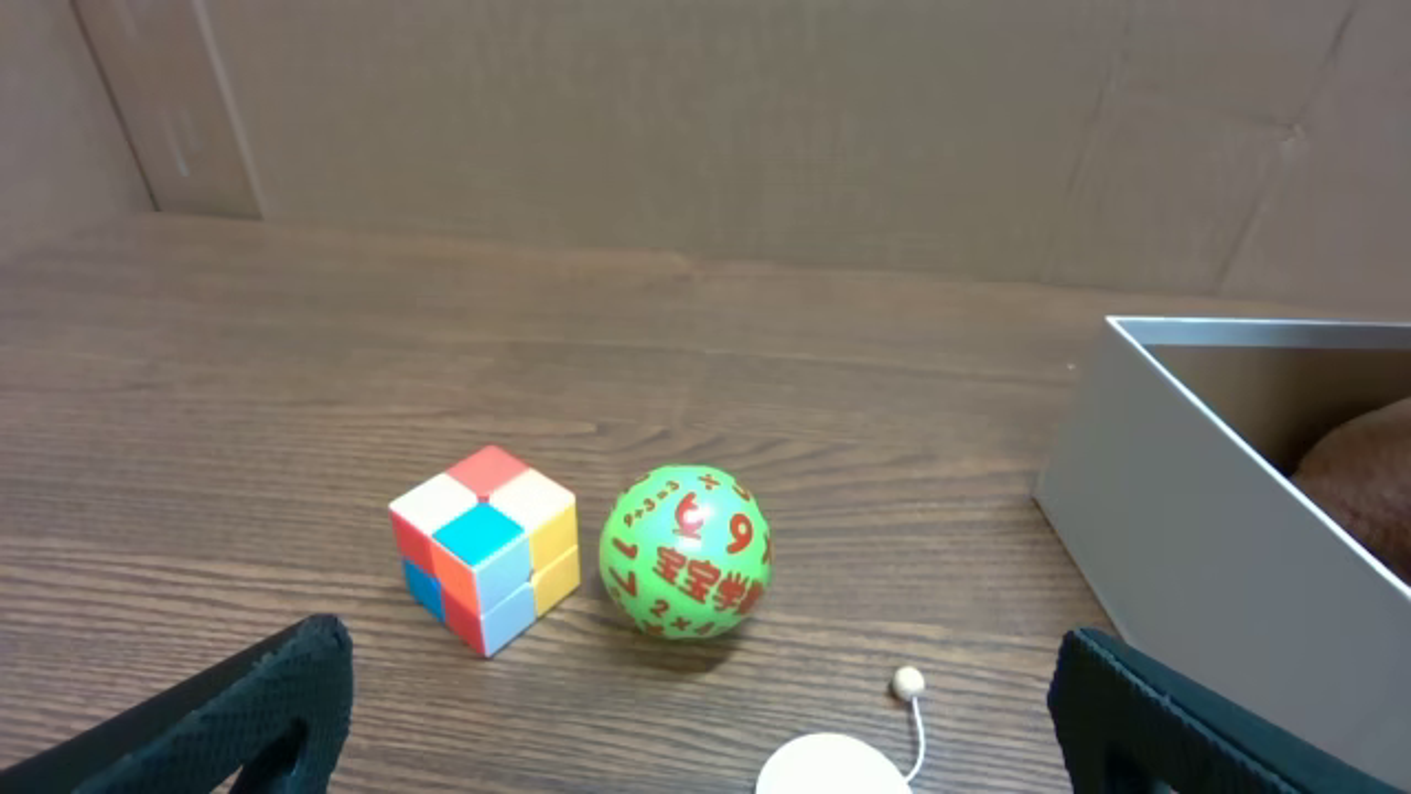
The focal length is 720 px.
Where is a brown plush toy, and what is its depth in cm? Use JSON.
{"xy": [1354, 466], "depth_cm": 29.7}
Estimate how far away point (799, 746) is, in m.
0.238
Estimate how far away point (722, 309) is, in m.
0.523
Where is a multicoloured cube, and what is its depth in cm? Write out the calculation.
Pixel: (488, 519)
Edges: (415, 599), (560, 487)
Span in the image = √((560 - 415)² + (599 - 487)²) = 183 px
Actual span ≈ 7.2 cm
Depth = focal length × actual span / span in the image = 720 × 7.2 / 183 = 28.3 cm
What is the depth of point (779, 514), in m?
0.343
